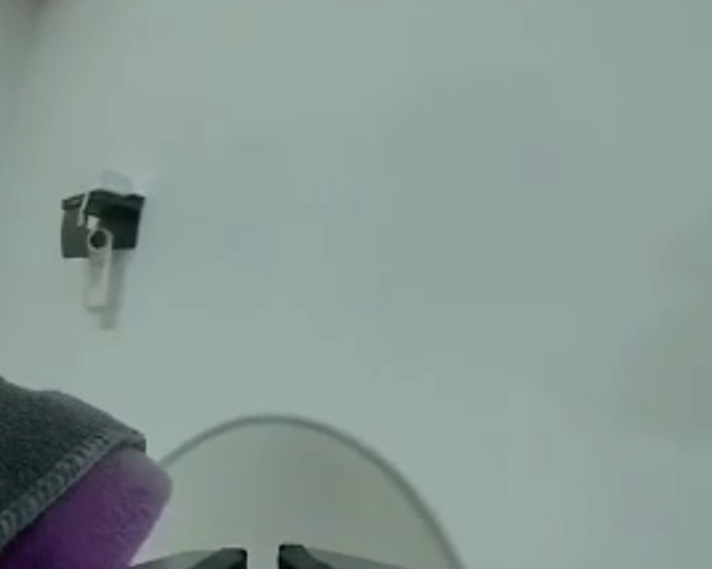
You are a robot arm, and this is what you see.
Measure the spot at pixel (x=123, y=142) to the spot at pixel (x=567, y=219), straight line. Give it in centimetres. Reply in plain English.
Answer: 86.9 cm or so.
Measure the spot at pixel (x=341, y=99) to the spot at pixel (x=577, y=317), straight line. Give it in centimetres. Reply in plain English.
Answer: 41.4 cm or so.
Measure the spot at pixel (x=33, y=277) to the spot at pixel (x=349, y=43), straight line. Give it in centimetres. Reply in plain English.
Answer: 105.3 cm or so.
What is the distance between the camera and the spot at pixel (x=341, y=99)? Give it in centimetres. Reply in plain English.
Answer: Roughly 57.0 cm.
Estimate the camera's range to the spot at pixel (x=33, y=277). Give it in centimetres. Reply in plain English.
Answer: It's 94.4 cm away.
